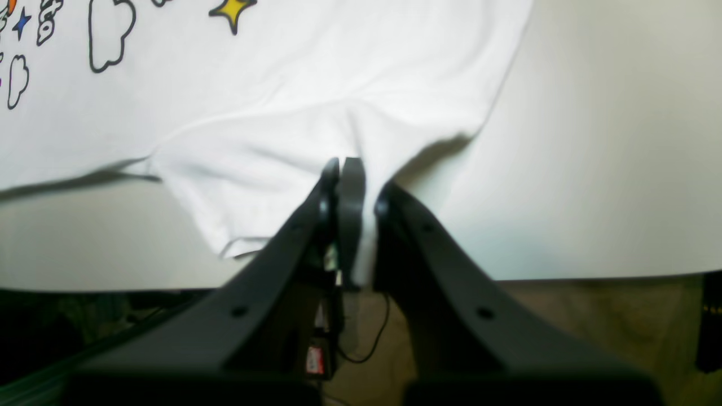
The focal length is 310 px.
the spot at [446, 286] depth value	65 millimetres
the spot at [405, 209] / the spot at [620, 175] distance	144 millimetres
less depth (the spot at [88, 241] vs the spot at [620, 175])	The spot at [620, 175]
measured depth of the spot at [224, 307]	59 millimetres
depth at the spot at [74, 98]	212 millimetres
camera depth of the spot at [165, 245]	223 millimetres
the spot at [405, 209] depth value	91 millimetres
